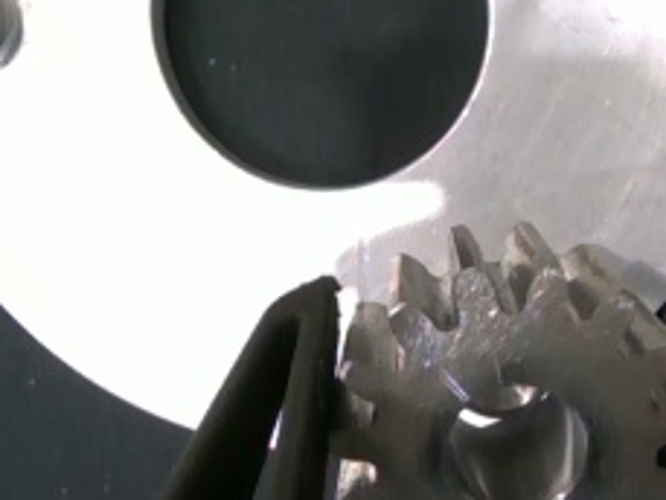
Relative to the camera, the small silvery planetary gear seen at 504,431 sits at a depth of 113mm.
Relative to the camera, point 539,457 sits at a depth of 110mm.
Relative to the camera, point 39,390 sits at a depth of 166mm.
